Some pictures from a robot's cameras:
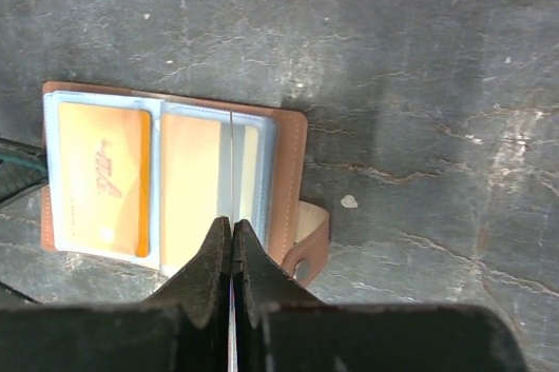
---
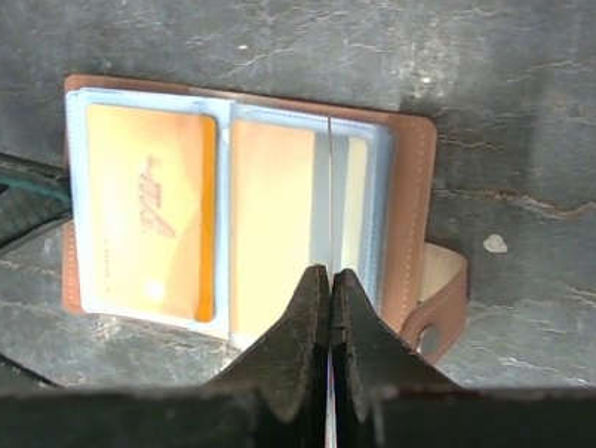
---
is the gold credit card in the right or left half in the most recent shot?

left

